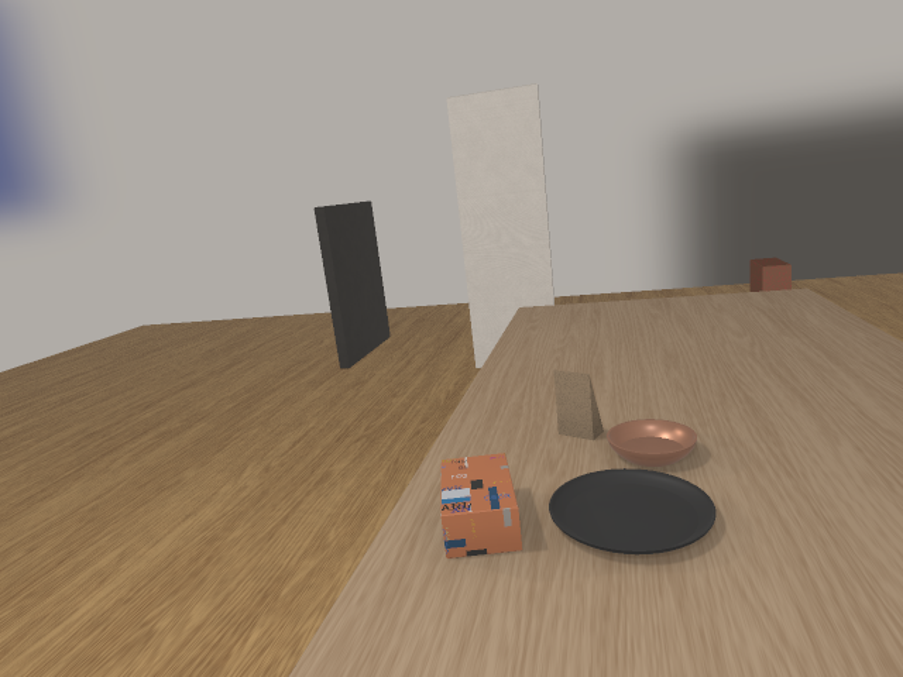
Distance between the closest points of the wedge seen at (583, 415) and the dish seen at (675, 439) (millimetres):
27 millimetres
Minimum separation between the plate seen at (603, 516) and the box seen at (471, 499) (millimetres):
30 millimetres
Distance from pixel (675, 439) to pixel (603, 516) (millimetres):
178 millimetres
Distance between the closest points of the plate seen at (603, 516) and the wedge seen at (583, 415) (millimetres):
101 millimetres
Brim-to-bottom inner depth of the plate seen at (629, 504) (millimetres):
9 millimetres
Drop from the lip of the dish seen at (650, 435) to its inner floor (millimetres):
17 millimetres
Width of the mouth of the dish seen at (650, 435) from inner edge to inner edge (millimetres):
88 millimetres
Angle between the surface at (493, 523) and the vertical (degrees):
0°
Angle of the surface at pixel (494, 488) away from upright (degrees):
90°
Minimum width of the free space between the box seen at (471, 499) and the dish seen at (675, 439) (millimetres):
121 millimetres
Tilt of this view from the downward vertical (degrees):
77°
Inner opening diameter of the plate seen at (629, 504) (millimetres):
140 millimetres
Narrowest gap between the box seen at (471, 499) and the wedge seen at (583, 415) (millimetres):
144 millimetres
